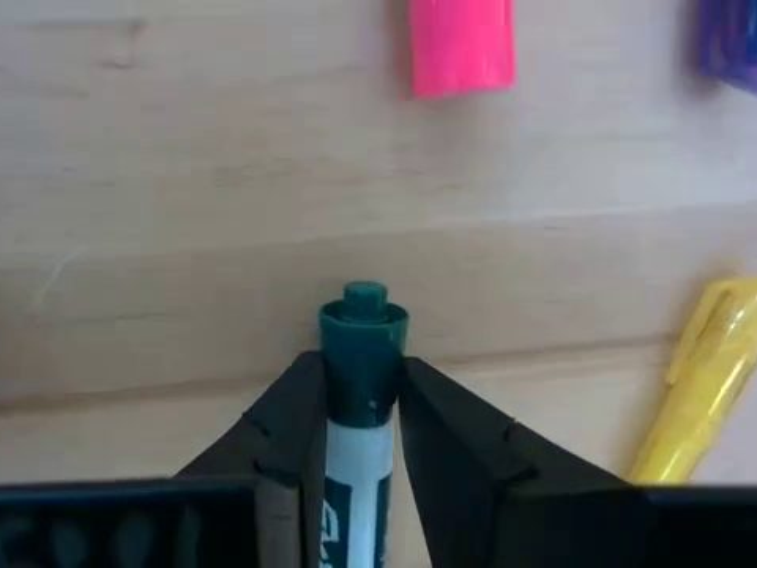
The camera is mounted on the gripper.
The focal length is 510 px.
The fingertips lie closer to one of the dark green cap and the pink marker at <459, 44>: the dark green cap.
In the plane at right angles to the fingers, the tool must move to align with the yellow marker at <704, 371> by 2.7 inches right and 0.1 inches up.
